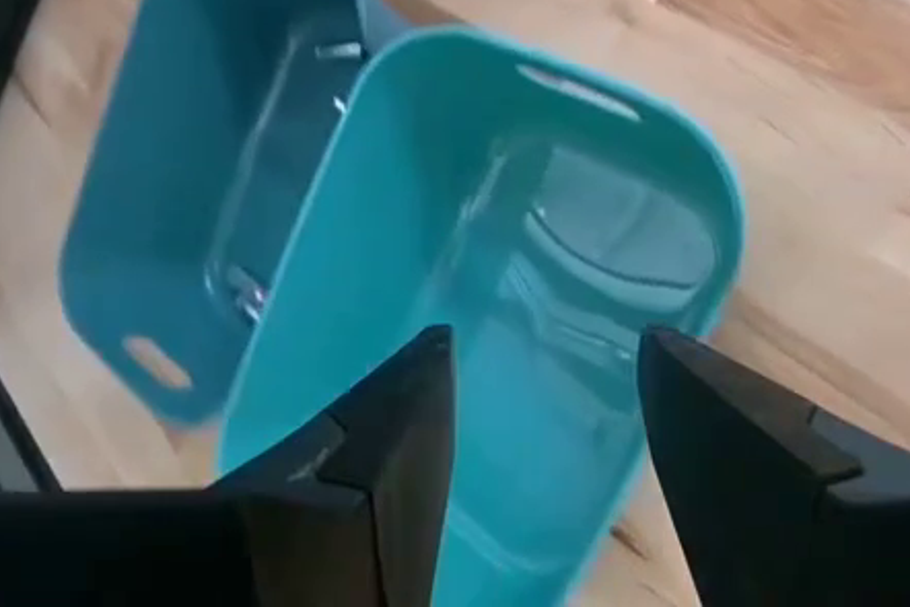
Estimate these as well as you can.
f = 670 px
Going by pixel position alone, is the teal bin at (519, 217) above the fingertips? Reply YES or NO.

YES

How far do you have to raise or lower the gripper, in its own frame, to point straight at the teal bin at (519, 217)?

38 mm down

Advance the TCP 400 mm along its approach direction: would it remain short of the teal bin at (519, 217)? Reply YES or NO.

NO

